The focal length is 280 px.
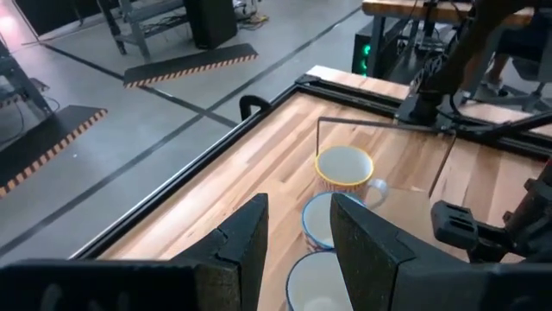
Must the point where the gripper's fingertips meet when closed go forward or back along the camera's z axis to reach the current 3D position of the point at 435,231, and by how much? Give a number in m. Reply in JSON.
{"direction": "forward", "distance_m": 0.170}

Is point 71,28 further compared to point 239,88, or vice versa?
point 71,28

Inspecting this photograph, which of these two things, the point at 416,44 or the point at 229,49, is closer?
the point at 416,44

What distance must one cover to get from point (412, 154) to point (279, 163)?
303 mm

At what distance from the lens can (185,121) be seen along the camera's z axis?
240.4cm

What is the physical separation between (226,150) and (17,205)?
1952 millimetres

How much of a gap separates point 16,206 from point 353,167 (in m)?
2.29

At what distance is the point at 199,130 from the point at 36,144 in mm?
1278

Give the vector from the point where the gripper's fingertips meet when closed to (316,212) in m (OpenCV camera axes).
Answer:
(0.040, 0.050, 0.247)

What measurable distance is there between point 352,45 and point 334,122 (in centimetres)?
303.4

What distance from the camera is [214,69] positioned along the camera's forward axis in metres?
3.14

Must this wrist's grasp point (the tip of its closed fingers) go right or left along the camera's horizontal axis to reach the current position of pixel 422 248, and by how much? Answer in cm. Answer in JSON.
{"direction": "right", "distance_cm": 2.4}

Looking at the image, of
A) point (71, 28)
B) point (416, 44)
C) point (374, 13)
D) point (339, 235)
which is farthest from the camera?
point (71, 28)

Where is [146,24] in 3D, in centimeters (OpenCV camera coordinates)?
(-175.3, -177.4, 369.5)

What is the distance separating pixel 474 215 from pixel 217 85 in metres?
2.68

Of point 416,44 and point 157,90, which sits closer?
point 416,44

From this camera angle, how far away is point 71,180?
6.358 ft

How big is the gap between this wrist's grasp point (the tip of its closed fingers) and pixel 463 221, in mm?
248

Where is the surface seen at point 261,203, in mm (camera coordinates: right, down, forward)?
(-5, 15, 94)

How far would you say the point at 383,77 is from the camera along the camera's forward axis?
2113 mm

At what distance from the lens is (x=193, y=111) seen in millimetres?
2514

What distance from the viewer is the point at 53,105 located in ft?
8.98

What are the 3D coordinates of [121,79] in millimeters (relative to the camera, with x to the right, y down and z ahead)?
(-1751, -881, 3105)

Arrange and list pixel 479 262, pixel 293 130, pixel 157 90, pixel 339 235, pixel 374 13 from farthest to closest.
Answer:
pixel 157 90, pixel 374 13, pixel 293 130, pixel 479 262, pixel 339 235

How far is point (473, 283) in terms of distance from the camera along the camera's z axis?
4.1 centimetres

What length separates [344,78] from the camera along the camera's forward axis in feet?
2.92

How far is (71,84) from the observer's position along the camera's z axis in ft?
10.10
